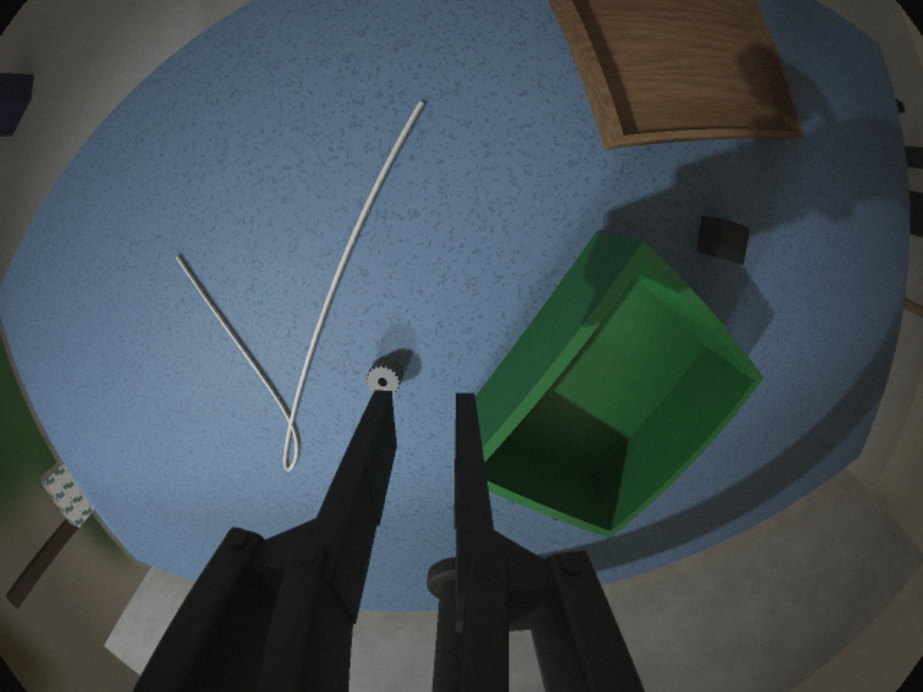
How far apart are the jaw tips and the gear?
~11.8 cm.
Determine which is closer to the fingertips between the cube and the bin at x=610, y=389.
The bin.
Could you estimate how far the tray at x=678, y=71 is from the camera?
~15.2 cm.
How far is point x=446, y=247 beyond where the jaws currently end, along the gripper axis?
~12.4 cm.
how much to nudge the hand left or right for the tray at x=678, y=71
Right 16.4 cm.
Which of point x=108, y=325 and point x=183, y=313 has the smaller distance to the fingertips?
Point x=183, y=313.
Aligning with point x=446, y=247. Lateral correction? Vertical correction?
Right 0.3 cm and up 4.0 cm.
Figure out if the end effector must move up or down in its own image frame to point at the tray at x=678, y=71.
Up.
